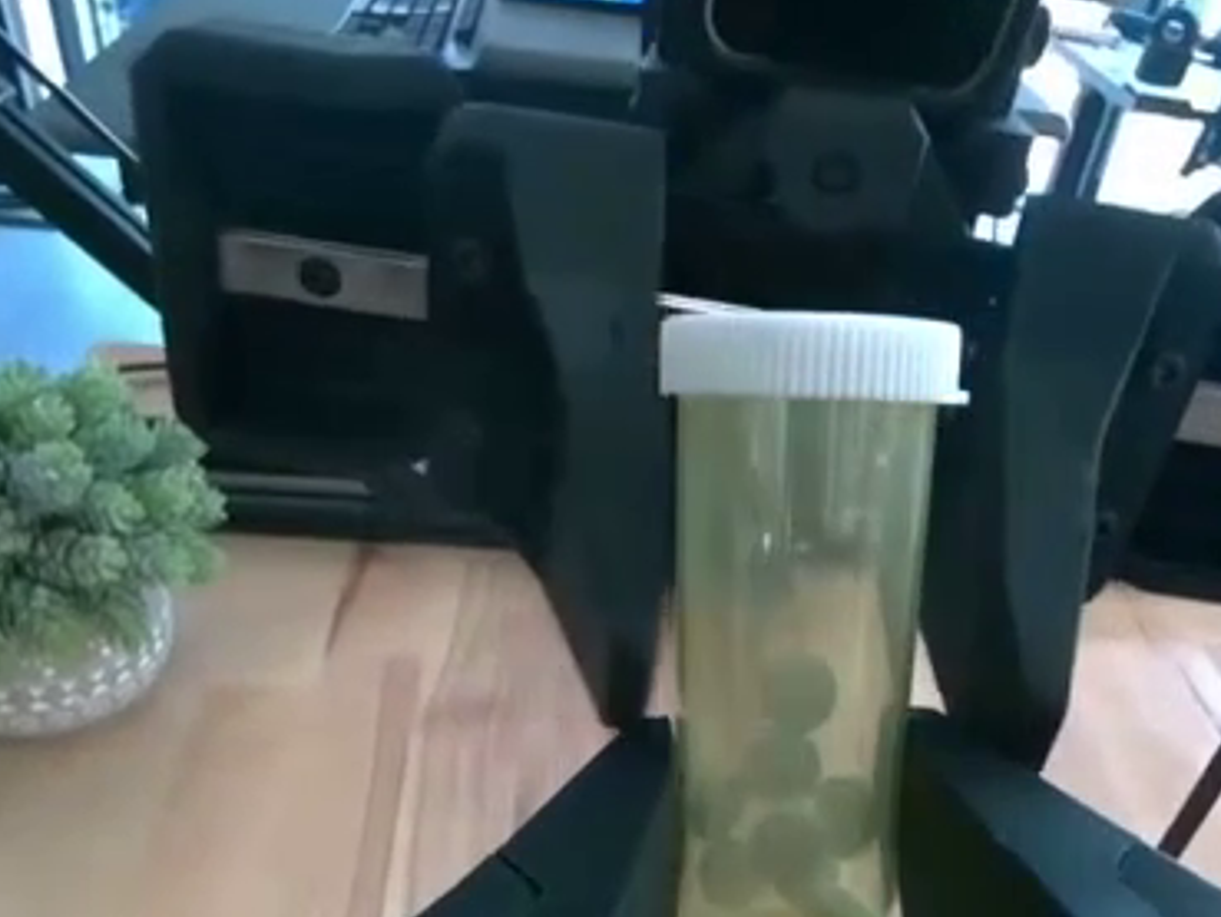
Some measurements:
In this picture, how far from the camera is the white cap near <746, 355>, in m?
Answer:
0.089 meters
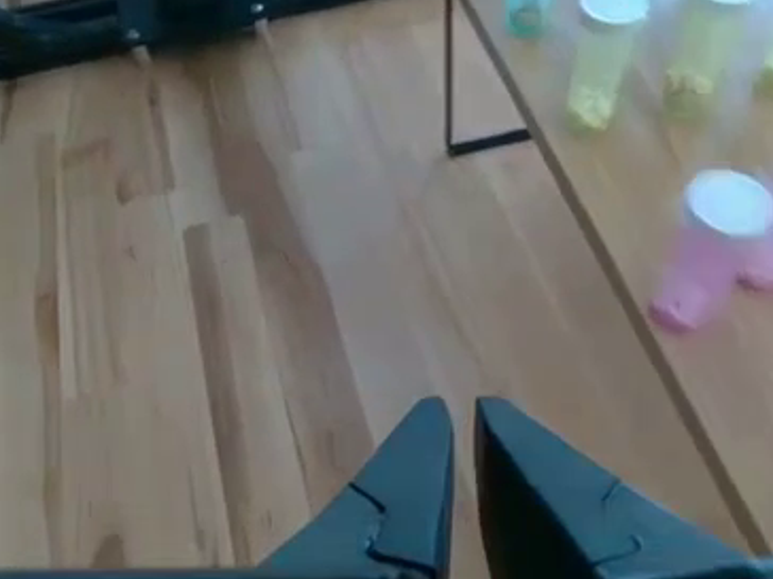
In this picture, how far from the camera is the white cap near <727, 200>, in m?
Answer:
0.217 meters
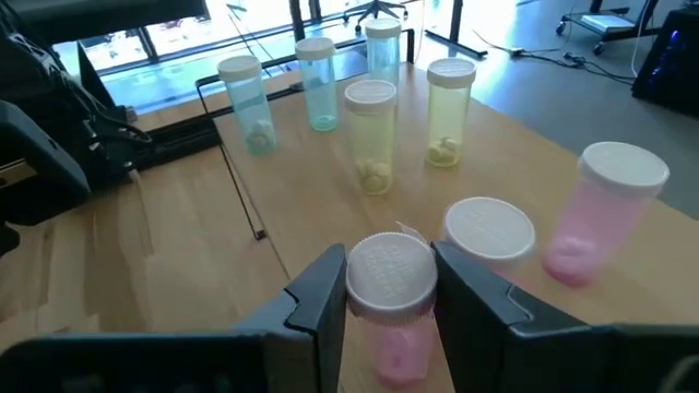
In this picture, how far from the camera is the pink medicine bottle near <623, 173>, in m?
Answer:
0.123 meters
